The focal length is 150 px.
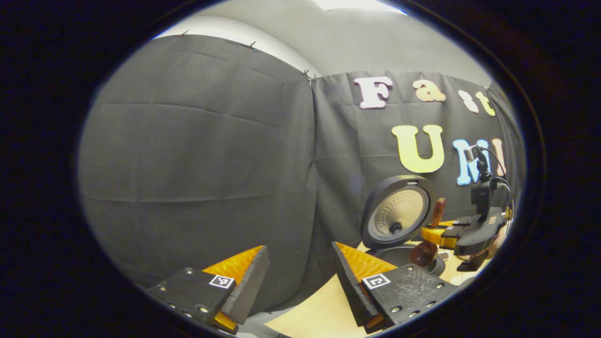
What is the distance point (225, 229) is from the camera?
53.9cm

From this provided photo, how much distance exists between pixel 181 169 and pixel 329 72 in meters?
3.549

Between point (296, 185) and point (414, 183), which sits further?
point (296, 185)

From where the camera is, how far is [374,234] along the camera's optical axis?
395 mm

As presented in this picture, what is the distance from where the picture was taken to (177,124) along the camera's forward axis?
1.308 ft

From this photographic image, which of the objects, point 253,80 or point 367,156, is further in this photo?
point 367,156

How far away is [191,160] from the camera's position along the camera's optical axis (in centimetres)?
45.9

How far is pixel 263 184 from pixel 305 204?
1.170 ft

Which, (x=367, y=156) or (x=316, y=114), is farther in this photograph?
(x=316, y=114)

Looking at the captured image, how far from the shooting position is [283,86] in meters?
0.886

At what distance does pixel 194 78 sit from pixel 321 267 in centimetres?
161.4

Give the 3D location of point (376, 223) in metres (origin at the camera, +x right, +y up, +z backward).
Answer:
(0.235, -0.185, -0.395)

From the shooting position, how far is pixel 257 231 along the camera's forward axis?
2.170ft

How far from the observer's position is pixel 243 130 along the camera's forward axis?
65.0 centimetres

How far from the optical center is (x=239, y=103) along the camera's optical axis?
0.625 m

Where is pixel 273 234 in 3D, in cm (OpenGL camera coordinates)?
(-14.4, -38.8, -73.3)

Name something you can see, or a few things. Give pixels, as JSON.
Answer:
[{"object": "brown wooden spoon", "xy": [422, 253]}, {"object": "dark rice cooker", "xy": [399, 256]}, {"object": "pale wooden table", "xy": [319, 310]}]

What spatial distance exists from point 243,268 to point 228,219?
0.550m
